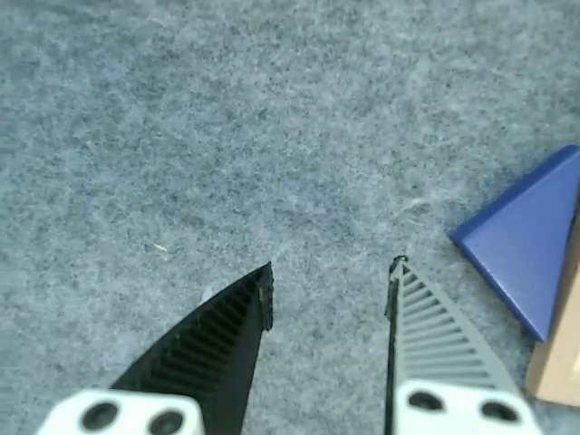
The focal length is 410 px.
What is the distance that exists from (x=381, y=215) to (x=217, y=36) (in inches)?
3.12

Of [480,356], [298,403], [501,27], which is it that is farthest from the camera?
[298,403]

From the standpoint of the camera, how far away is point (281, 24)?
0.130 m

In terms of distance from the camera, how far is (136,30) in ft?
0.435

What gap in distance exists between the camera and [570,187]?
0.127 meters

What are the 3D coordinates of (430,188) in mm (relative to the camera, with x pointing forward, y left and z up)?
(137, -47, 10)

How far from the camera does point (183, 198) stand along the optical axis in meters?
0.142

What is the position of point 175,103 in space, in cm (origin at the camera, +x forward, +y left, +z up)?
(13.6, 3.8, 3.8)

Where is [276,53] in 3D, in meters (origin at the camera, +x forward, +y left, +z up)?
(0.132, 0.004, 0.053)

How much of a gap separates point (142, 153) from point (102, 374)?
0.085 m

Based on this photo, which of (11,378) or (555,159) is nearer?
(555,159)

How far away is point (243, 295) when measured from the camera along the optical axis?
0.114m

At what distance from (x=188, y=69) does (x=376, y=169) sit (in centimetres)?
7.0

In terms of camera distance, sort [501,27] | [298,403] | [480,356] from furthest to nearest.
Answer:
[298,403], [501,27], [480,356]

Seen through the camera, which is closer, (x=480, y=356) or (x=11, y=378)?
(x=480, y=356)

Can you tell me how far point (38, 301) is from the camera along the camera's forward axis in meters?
0.151

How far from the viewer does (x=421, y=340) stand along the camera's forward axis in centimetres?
9.1

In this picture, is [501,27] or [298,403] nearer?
[501,27]

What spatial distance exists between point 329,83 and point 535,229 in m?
0.080

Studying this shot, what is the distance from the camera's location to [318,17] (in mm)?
129

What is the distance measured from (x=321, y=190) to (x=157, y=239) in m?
0.060

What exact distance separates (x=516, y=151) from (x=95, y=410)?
0.446 ft

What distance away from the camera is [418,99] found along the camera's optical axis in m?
0.132
